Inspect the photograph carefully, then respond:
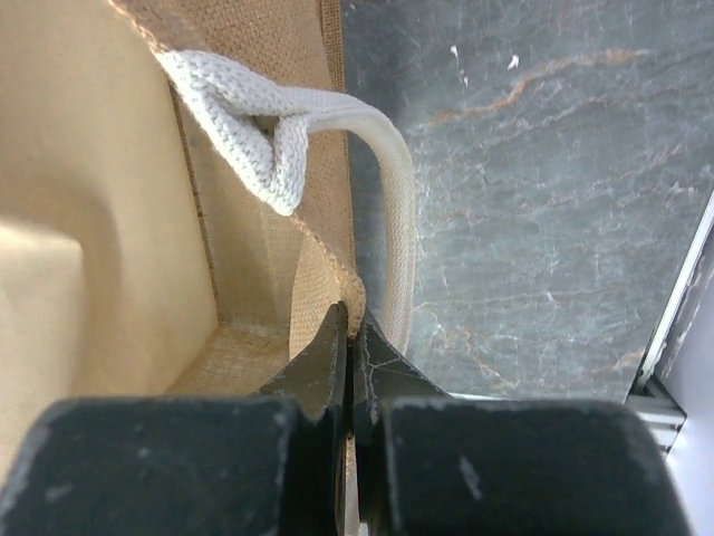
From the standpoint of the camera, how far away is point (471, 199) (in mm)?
383

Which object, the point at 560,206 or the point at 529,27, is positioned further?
the point at 560,206

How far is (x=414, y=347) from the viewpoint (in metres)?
0.443

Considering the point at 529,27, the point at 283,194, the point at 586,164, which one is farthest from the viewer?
the point at 586,164

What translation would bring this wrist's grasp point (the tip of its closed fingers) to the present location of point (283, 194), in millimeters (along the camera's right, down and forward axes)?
(-15, -34, -46)

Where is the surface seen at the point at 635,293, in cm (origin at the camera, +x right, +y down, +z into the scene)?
(26.2, 2.2, 40.6)

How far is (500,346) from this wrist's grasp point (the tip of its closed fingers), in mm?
328

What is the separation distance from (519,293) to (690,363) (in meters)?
0.216

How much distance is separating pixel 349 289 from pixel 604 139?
0.327m

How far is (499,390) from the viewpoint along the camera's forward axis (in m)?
0.456

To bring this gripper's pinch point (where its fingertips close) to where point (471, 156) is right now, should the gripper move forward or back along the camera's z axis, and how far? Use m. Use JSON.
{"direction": "forward", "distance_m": 0.219}

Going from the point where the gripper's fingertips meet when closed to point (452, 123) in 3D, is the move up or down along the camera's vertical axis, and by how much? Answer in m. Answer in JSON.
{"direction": "up", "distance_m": 0.138}

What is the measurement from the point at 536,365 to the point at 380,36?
13.42 inches

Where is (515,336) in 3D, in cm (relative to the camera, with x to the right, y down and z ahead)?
(15.8, 6.7, 43.1)

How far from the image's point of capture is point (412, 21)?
33.3 cm

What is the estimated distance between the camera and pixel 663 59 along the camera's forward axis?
0.332 metres

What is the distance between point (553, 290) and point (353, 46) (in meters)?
0.281

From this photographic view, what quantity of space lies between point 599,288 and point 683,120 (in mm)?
154

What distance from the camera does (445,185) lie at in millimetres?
380

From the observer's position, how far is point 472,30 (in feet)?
1.093

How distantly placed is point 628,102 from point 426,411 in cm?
40.3

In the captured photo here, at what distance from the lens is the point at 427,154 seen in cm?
37.0

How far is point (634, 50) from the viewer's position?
331 millimetres

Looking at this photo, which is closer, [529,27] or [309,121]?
[309,121]

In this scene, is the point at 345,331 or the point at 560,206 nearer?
the point at 345,331

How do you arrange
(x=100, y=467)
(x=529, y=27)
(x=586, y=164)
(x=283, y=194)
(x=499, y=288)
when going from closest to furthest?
(x=100, y=467), (x=283, y=194), (x=529, y=27), (x=586, y=164), (x=499, y=288)

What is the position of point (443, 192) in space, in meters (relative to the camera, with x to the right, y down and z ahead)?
(0.076, -0.067, 0.382)
